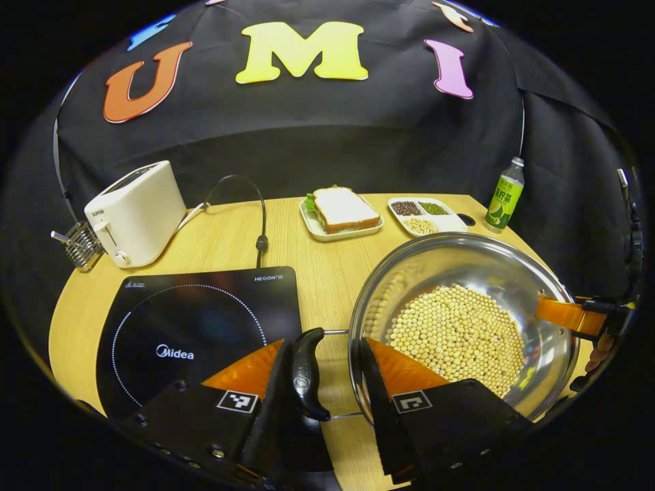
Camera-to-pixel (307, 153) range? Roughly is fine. 55cm.
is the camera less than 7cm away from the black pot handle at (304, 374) No.
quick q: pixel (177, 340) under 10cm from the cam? No.
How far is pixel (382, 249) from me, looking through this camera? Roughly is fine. 37cm.
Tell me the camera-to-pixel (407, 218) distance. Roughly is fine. 41cm.
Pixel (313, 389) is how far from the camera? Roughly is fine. 9cm.
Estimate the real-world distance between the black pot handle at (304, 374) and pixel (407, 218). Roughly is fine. 38cm.
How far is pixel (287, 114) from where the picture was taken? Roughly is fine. 47cm.
